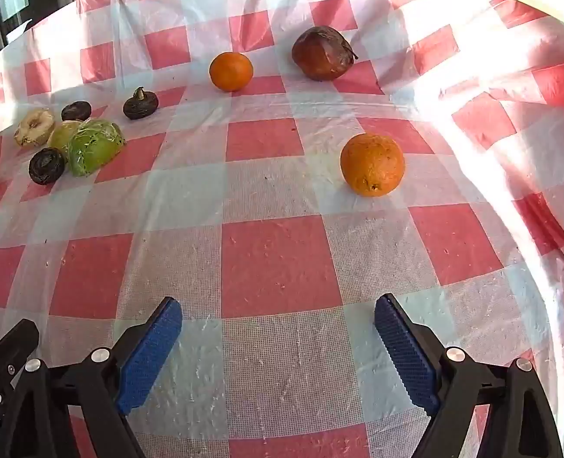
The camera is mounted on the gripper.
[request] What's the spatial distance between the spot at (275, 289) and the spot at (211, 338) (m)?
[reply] 0.038 metres.
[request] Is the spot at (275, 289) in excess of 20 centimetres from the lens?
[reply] No.
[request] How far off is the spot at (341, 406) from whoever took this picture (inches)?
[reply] 3.6 inches.
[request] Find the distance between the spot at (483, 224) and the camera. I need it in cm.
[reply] 14.9 centimetres.
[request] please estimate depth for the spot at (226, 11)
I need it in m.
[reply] 0.255 metres.
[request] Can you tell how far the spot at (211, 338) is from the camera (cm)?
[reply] 11.1 centimetres.
